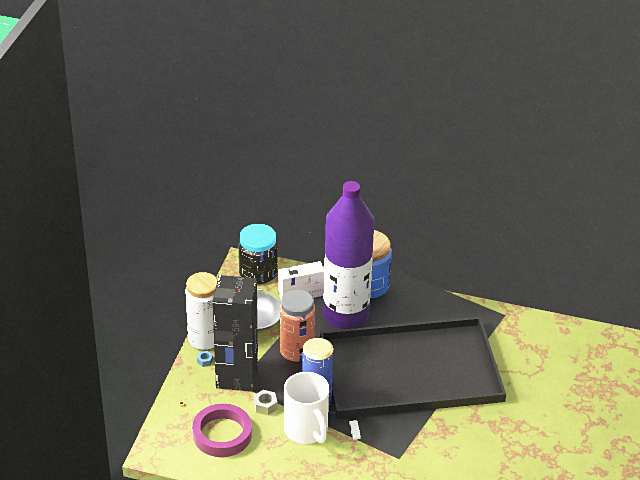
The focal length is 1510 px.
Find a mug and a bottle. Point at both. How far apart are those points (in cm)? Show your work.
Mug: at (306, 408), depth: about 257.3 cm
Bottle: at (348, 260), depth: about 273.6 cm
Gap across the image: about 26.1 cm
Depth gap = 273.6 - 257.3 = 16.3 cm
Straight-line distance = sqrt(gap across the image^2 + depth gap^2) = sqrt(26.1^2 + 16.3^2) = 30.8 cm
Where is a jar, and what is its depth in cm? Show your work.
Position in the image: (258, 253)
Edges: (258, 224), (258, 283)
Size in the image = 283 - 224 = 59 px
Physical size: about 11.5 cm
Distance = focal length * physical size / size in the image = 1510 * 11.5 / 59 = 294.3 cm
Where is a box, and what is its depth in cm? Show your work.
Position in the image: (235, 332)
Edges: (214, 333), (257, 333)
Size in the image = 257 - 214 = 43 px
Physical size: about 7.6 cm
Distance = focal length * physical size / size in the image = 1510 * 7.6 / 43 = 266.9 cm
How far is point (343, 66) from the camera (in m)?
4.999
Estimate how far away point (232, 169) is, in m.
4.575
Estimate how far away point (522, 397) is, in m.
2.727
